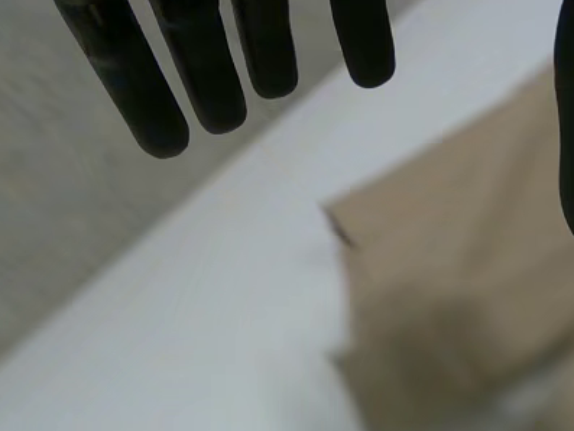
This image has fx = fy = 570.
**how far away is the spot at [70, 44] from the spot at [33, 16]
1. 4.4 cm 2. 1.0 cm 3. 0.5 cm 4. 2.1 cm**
1

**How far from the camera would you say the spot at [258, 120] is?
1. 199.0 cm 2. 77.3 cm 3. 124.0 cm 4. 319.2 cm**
2

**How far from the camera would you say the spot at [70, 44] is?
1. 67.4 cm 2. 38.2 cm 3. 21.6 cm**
1

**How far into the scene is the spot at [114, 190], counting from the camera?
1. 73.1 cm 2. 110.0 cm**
1

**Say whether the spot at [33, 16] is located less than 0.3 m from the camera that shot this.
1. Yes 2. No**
2

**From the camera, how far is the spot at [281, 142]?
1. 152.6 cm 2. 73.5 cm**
2

